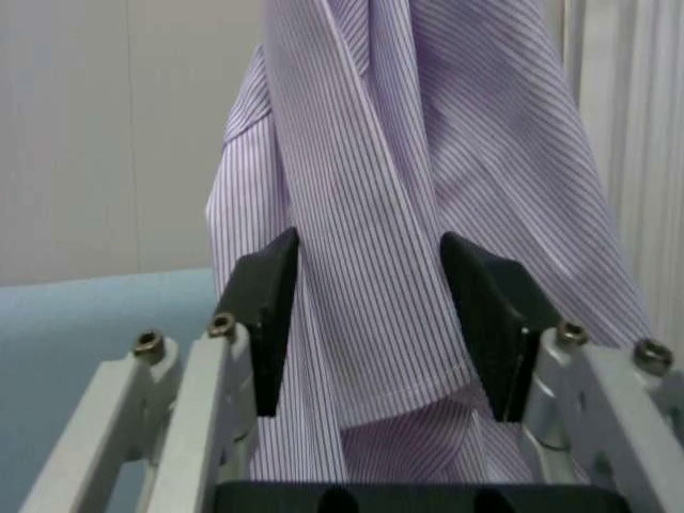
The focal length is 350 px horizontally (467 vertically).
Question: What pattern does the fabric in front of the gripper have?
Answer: Thin purple and white stripes

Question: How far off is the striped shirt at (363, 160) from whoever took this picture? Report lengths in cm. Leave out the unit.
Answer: 13.9

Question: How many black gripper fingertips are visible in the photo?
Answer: Two black gripper fingertips are visible.

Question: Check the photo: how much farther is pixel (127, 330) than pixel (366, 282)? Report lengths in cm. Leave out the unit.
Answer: 30.8

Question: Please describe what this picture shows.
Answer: The picture shows a robotic gripper with black fingertips positioned on either side of a hanging purple and white garment, with a light blue surface and pale walls behind it.

